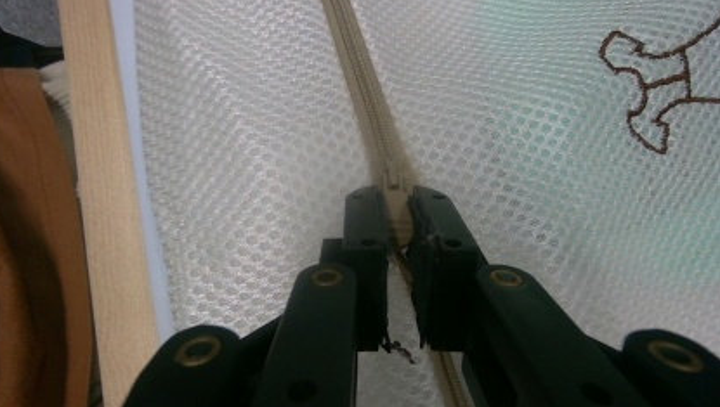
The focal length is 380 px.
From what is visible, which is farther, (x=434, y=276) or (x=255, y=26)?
(x=255, y=26)

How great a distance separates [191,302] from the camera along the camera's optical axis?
4.18 inches

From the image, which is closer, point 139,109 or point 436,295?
point 436,295

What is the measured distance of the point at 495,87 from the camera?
0.142 m

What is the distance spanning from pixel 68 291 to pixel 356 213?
168 millimetres

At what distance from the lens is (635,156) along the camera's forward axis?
0.439ft

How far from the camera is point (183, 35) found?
143 mm

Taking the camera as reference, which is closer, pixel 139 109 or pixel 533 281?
pixel 533 281

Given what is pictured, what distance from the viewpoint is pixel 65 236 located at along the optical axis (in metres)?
0.181

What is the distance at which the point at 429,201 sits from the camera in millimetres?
93

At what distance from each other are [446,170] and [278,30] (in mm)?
87

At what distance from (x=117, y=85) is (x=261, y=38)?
67 mm

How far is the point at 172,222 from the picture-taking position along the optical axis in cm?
12.7

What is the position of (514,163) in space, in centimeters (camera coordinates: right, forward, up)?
(5.4, 13.1, 1.4)

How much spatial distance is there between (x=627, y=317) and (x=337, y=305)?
0.118m

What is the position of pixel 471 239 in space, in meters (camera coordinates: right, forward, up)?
(0.023, 0.077, -0.007)

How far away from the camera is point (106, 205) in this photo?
0.145 meters

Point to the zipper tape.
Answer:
[360, 73]
